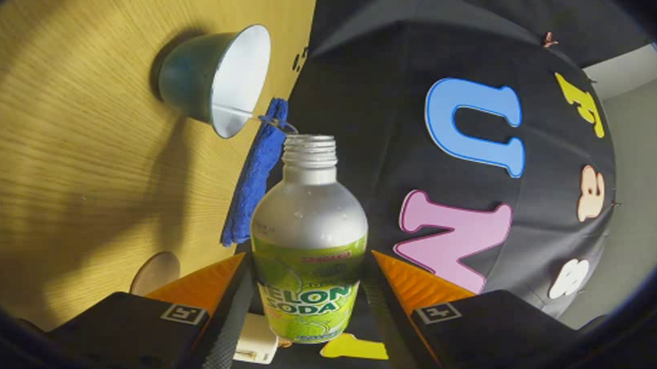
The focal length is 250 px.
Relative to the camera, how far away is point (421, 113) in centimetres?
60.2

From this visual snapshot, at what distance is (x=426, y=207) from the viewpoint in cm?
55.4

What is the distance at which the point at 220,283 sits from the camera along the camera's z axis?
0.328 ft

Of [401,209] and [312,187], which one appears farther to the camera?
[401,209]

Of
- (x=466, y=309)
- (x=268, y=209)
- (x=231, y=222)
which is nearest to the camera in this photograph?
(x=466, y=309)

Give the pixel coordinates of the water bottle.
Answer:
[309, 232]

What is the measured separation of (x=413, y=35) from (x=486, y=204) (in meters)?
0.577

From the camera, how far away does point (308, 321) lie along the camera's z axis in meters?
0.125

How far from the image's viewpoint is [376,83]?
0.633m

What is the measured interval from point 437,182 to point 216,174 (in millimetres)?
496

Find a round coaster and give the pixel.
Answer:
(155, 272)

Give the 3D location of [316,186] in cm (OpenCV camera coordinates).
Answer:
(-0.6, 0.1, 12.2)

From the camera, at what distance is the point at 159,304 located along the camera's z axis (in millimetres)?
65

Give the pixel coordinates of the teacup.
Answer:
(214, 78)

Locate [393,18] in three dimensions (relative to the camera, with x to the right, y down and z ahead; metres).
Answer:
(0.212, -0.552, 0.530)

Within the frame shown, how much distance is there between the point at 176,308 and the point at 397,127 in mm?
626

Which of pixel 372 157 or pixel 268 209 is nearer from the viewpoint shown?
pixel 268 209

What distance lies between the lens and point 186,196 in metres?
0.226

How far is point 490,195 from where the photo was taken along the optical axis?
1.803 feet

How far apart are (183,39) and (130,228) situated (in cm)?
16.2
